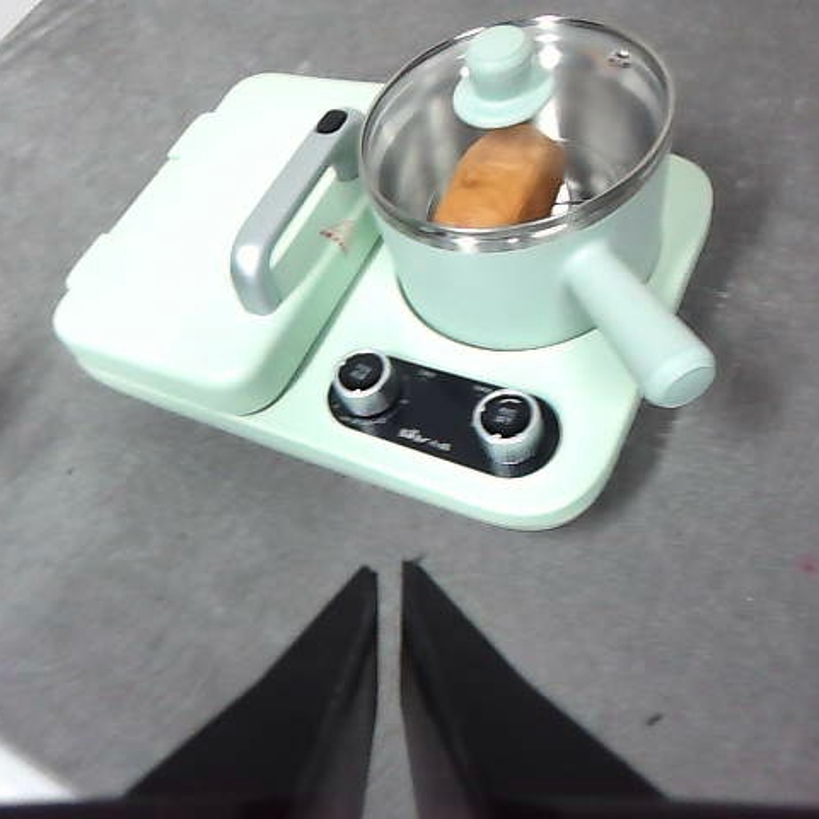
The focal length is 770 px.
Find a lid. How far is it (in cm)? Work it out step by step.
Position in the image: (517, 103)
Opposite edges: (367, 186), (668, 78)
Size in pixels = sqrt((668 - 367)^2 + (186 - 78)^2) = 320 px
Real size: about 15.1 cm
Distance from the camera = focal length * real size / size in pixels = 770 * 15.1 / 320 = 36.3 cm
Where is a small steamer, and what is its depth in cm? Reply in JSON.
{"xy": [517, 256], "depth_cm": 35.8}
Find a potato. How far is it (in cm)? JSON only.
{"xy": [500, 180], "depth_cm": 37.6}
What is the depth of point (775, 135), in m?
0.531
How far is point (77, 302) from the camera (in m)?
0.484
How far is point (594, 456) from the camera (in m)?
0.379
